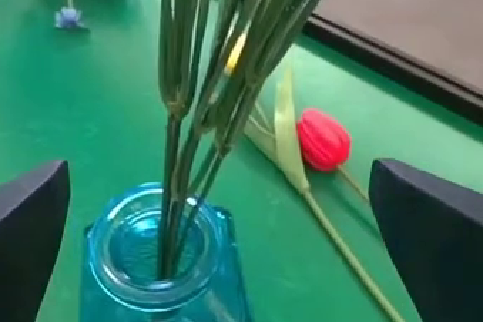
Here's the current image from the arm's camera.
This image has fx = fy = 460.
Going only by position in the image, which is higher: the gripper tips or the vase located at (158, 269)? the gripper tips
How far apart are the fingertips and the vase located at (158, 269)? 2.7in
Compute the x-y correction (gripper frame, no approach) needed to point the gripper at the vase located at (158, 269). 0.8in left; 2.2in down
